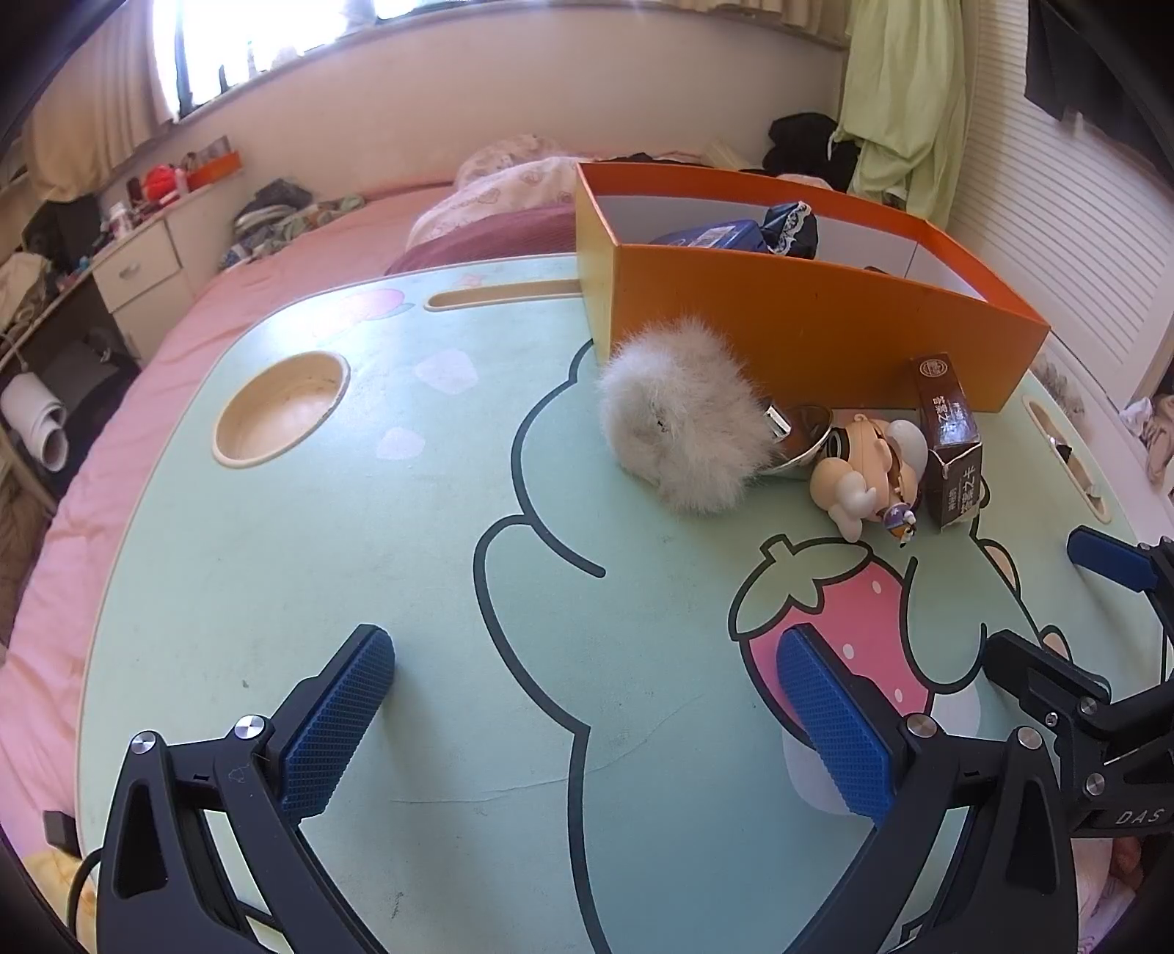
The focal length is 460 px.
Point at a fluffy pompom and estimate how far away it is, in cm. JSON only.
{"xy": [679, 434], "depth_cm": 11.4}
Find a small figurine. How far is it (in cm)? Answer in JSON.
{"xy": [870, 470], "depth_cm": 11.3}
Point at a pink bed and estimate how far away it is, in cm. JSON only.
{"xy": [309, 257], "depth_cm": 76.5}
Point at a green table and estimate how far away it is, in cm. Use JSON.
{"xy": [367, 551], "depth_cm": 13.0}
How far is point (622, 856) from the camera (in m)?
0.079
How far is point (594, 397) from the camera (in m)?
0.168
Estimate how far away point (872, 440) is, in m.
0.115
